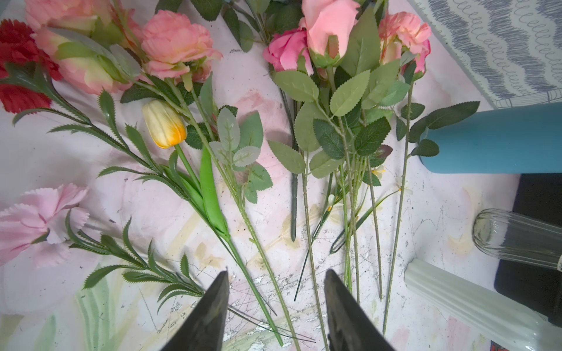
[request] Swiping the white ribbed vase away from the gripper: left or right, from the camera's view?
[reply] Right
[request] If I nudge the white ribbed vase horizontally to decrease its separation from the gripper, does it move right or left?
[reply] Left
